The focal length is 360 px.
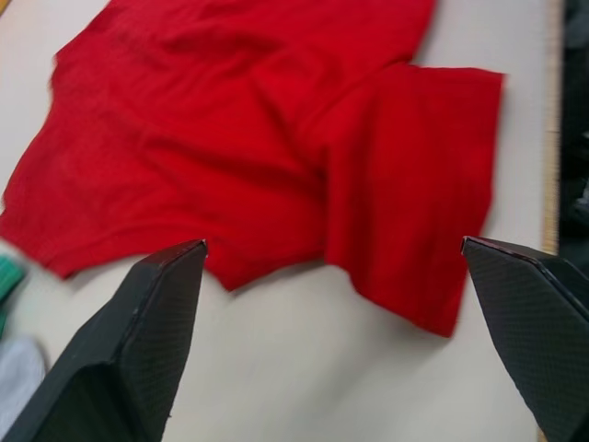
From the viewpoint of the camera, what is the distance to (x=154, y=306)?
6.7 centimetres

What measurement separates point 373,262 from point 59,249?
23.2cm

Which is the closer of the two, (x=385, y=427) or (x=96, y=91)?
(x=385, y=427)

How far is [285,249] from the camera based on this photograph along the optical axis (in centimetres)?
17.7

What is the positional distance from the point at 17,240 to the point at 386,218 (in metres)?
0.282

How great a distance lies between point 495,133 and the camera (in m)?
0.160

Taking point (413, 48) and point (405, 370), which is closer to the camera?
point (405, 370)

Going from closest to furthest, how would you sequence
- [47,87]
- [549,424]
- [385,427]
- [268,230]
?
1. [549,424]
2. [385,427]
3. [268,230]
4. [47,87]

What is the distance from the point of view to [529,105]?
0.542ft

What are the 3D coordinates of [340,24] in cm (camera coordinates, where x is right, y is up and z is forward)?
(3.0, 12.5, 22.9)

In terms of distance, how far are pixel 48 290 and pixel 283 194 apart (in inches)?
7.83

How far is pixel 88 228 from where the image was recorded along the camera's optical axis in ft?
0.848

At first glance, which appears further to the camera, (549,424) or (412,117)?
(412,117)

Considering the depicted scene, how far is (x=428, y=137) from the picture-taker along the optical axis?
160 millimetres

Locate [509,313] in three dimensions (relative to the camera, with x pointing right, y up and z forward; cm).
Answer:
(4.7, -2.1, 7.9)

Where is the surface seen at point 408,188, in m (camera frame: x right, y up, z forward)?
(0.048, 0.013, 0.151)

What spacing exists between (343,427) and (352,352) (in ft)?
0.094

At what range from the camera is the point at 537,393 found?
2.76 inches

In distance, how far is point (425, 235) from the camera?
14.4 centimetres

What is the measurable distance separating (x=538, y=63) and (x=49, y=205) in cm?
33.9

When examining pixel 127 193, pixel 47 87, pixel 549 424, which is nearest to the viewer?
pixel 549 424

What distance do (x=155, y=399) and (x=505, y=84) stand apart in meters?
0.195

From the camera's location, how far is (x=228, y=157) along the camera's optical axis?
0.221 m
